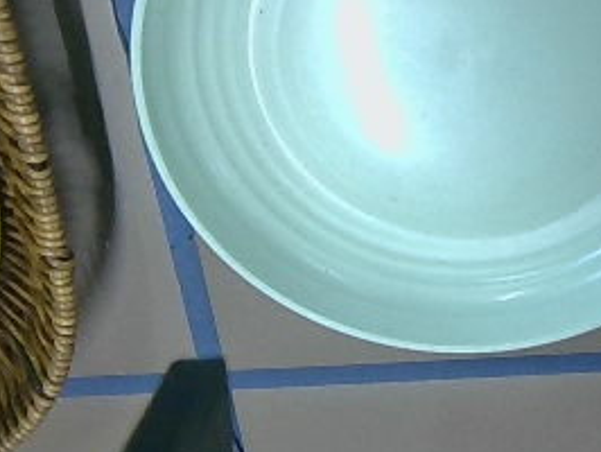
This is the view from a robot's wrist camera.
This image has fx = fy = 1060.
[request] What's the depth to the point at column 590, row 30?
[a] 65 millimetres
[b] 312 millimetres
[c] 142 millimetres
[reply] [b] 312 millimetres
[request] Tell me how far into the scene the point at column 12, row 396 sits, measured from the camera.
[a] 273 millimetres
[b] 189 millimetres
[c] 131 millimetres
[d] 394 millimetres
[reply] [d] 394 millimetres
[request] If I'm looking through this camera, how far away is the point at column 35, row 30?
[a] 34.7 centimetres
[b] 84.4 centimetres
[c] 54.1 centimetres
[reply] [a] 34.7 centimetres
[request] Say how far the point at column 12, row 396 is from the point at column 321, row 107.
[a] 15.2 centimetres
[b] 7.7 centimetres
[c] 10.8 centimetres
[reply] [a] 15.2 centimetres
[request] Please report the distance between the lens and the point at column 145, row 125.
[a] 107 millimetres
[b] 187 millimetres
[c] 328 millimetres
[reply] [c] 328 millimetres
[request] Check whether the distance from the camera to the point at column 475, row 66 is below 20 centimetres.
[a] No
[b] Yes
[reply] [a] No
